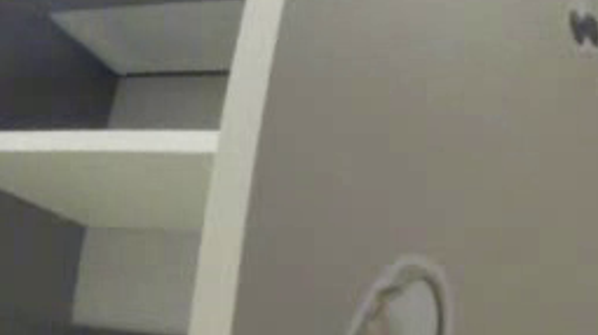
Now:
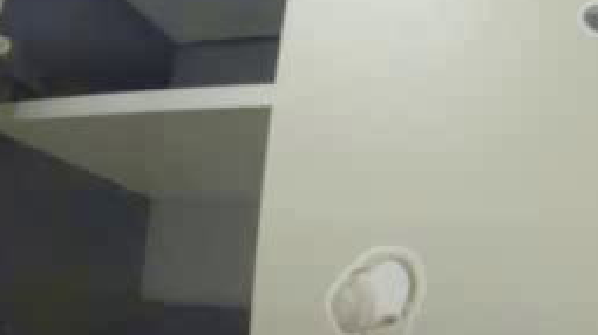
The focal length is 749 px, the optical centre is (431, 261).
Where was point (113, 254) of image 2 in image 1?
[47, 279]
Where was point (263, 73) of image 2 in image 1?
[206, 110]
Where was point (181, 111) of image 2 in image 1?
[123, 151]
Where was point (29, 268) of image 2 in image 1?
out of view
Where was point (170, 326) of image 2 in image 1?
out of view
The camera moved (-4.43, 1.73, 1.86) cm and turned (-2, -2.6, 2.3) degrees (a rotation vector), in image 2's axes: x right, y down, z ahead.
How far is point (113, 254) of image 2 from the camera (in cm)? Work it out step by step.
In image 1: (47, 279)
Lens distortion: too large to triangulate
Estimated depth ≈ 64.8 cm
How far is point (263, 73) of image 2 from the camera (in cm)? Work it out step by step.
In image 1: (206, 110)
Lens distortion: too large to triangulate
Estimated depth ≈ 69.1 cm
